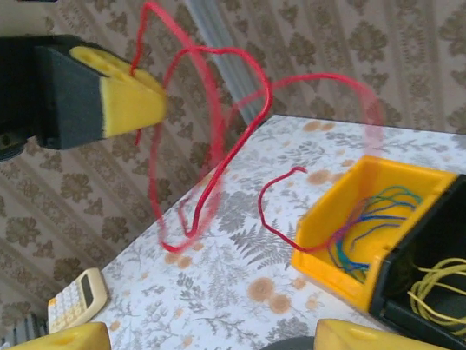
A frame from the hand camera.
<question>As a diptych made by cutting this image in two, which panel omits the part of the yellow plastic bin near column 372, row 174, left or right?</question>
<answer>left</answer>
<question>Does the black plastic bin near column 449, row 232 appear somewhere other than left of the photo's centre?</question>
<answer>yes</answer>
